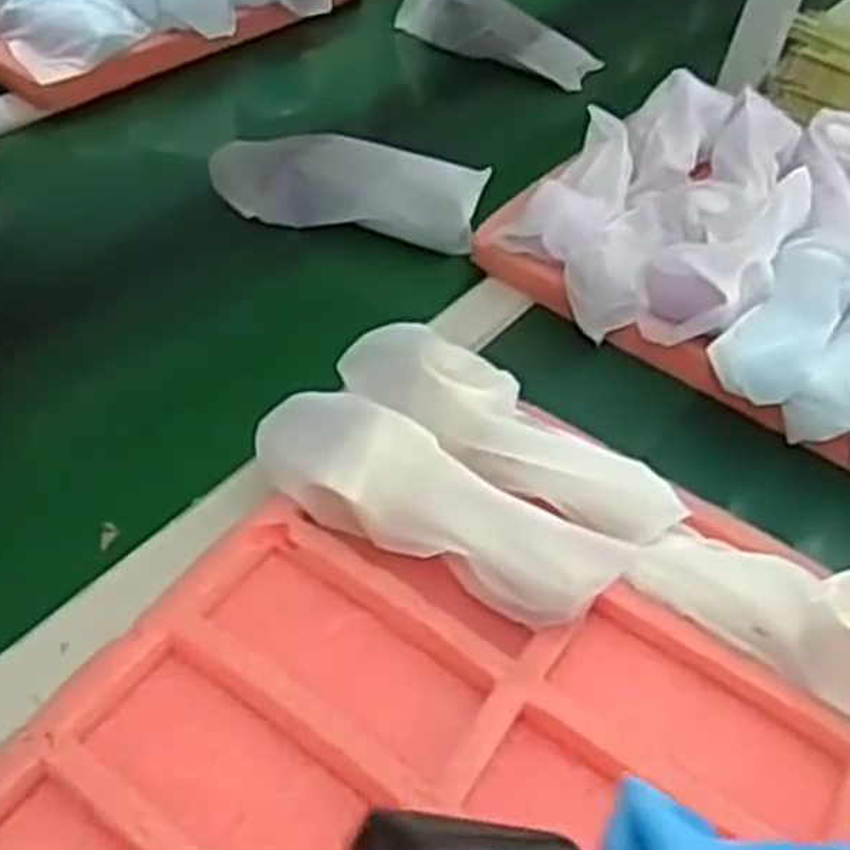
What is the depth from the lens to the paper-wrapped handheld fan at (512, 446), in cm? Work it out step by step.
Edges: (359, 338), (662, 535)
Real span across the line of sight ≈ 20.5 cm
Span in pixels = √((662 − 359)² + (535 − 338)²) = 361 px
Focal length ≈ 1060 px
Distance = focal length × real span ÷ span in pixels = 1060 × 20.5 ÷ 361 = 60.2 cm
